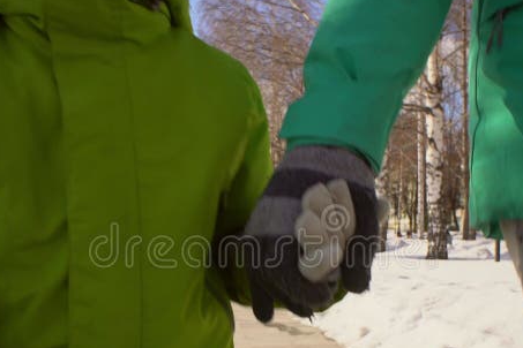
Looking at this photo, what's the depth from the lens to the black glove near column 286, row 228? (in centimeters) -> 65.6 centimeters
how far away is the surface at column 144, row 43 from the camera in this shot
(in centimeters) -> 82.6 centimeters
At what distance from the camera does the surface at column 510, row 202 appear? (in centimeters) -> 71.0 centimeters
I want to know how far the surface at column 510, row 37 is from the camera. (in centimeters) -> 73.1 centimeters
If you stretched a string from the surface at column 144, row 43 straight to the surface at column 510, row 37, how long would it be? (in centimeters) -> 36.9 centimeters
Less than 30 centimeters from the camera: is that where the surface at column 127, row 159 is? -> No
